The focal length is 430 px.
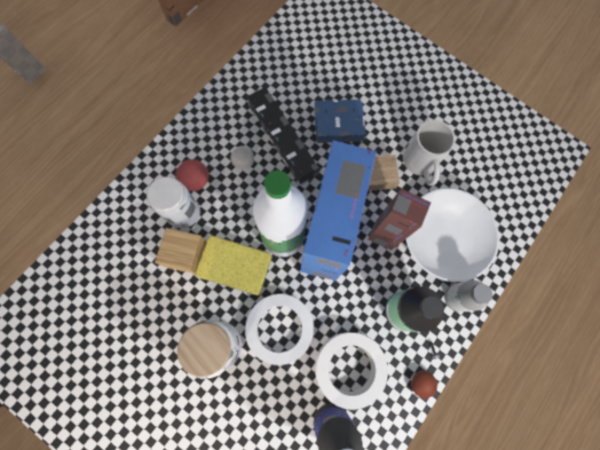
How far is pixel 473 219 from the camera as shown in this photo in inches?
30.69

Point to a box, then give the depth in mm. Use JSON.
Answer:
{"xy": [339, 120], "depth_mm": 803}

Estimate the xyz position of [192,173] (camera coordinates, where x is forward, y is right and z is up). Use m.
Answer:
(0.748, -0.184, 0.090)

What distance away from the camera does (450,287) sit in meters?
0.74

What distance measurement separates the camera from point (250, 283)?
73.1 cm

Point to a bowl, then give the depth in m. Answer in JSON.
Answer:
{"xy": [455, 236], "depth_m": 0.782}

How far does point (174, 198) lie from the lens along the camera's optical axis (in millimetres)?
672

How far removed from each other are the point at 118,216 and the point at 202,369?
33.2 cm

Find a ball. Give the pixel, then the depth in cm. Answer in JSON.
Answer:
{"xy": [242, 157], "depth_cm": 77.1}

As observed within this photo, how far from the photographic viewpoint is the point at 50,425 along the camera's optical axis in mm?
709

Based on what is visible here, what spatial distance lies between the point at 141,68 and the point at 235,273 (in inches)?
53.44

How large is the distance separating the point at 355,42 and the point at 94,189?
1188 mm

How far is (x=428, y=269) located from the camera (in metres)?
0.74

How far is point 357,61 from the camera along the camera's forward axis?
0.87 meters

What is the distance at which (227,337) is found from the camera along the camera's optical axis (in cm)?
63.1

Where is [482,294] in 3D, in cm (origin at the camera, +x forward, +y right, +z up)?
(65.5, 28.2, -10.8)

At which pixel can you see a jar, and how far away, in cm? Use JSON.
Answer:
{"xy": [173, 202], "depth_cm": 67.1}

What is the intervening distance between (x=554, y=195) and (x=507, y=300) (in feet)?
2.85
